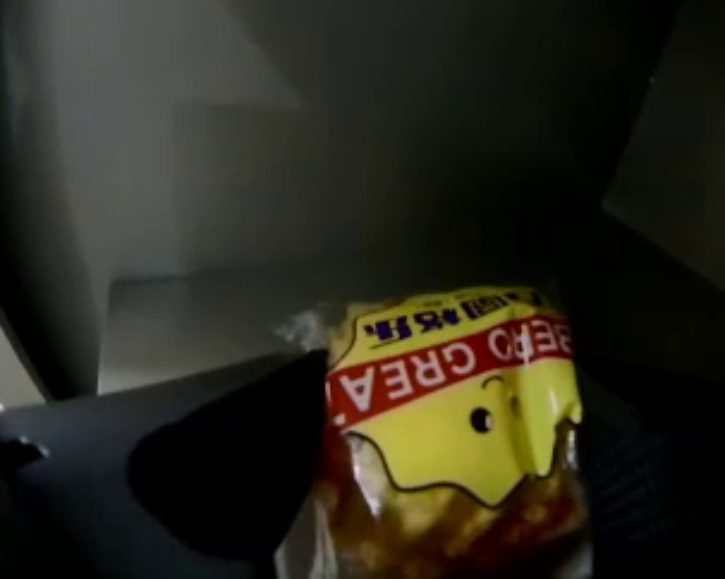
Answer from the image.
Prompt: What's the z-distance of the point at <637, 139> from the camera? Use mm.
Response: 214

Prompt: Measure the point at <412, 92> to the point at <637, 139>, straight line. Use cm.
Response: 22

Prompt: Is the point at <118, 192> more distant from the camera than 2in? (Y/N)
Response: Y

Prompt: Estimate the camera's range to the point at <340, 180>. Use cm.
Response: 15

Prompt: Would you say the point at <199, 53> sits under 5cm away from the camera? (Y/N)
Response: N

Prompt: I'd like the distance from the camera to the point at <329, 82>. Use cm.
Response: 12

